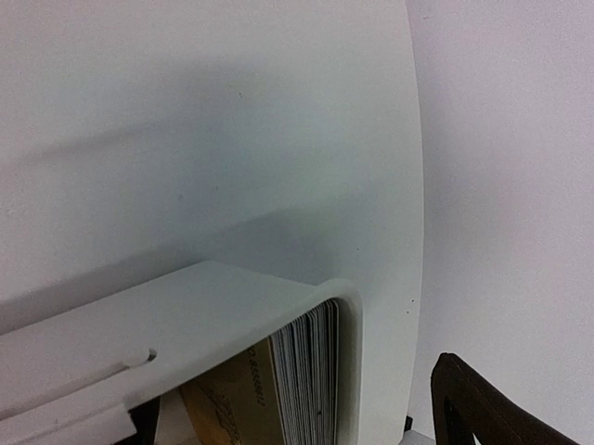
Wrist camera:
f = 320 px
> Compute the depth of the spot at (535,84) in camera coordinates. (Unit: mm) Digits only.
185
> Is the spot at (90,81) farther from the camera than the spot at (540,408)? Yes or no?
No
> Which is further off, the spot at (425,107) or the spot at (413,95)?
spot at (425,107)
